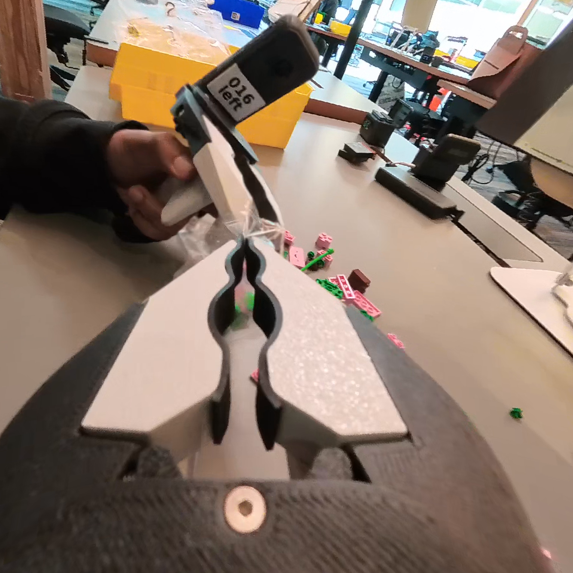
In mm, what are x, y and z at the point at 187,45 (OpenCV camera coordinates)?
(-167, -404, 543)

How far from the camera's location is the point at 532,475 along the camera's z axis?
0.27 m

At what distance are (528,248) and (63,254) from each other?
0.65 metres

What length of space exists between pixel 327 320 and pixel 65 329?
0.20m

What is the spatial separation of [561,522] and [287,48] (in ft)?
1.17

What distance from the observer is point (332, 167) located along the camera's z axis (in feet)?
1.95

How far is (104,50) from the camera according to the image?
61.9 cm

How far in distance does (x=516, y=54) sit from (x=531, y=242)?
1.94 meters

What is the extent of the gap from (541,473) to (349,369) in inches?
10.67

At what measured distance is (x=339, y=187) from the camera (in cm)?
54.1

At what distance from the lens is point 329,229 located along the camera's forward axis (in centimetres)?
43.1

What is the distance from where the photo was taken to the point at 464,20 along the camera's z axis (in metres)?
5.06

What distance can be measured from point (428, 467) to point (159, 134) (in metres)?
0.23

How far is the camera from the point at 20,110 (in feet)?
0.86

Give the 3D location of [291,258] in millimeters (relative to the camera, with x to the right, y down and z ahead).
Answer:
(3, -29, 352)

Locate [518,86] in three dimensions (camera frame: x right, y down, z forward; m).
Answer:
(0.244, -0.215, 0.392)

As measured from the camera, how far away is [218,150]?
188 millimetres

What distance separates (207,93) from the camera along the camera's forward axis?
261mm
